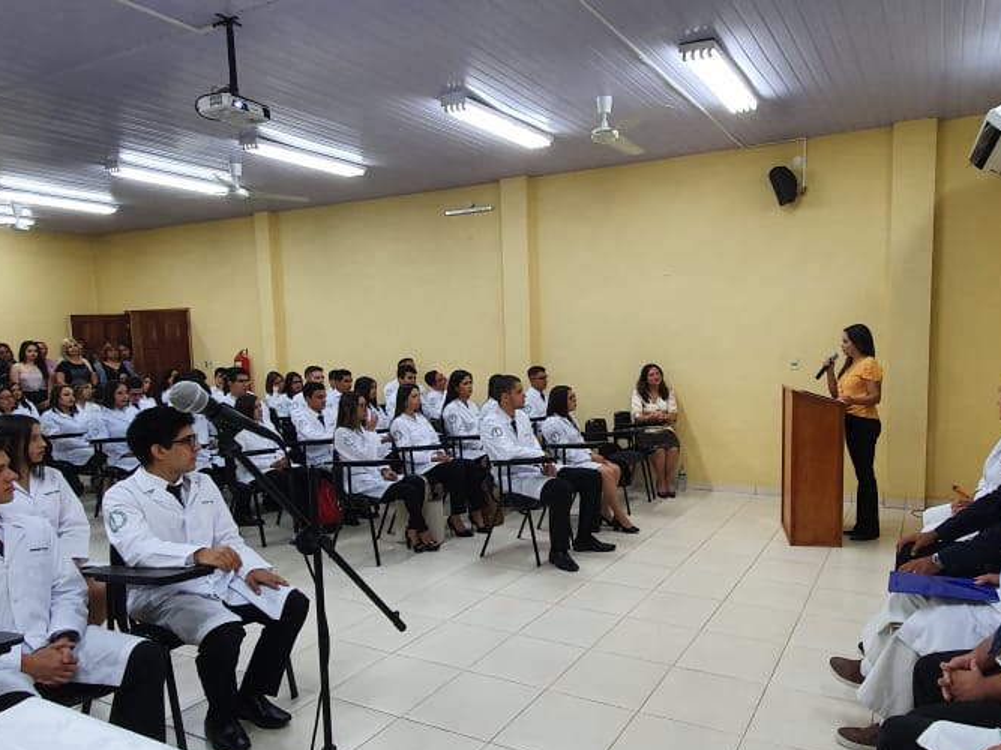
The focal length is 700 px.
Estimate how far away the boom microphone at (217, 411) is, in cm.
151.6
